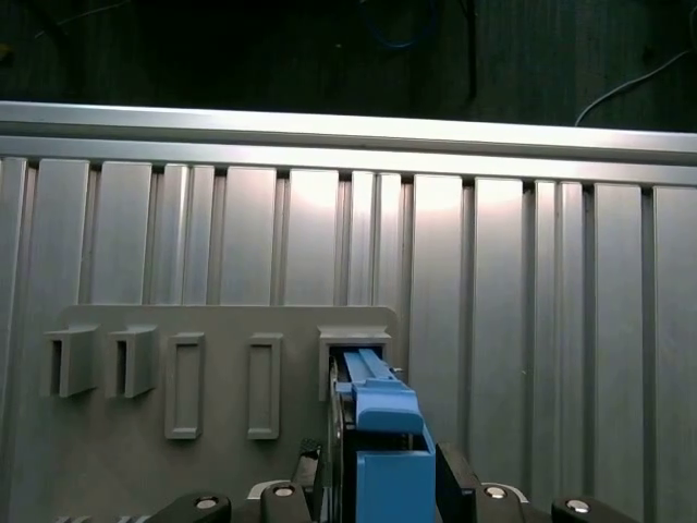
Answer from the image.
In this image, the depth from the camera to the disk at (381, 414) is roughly 4.1 inches.
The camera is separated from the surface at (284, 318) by 10.3 inches.
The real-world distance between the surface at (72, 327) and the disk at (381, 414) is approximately 9.0 inches.
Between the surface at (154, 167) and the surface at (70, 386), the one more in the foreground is the surface at (70, 386).
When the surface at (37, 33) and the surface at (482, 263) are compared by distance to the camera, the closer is the surface at (482, 263).
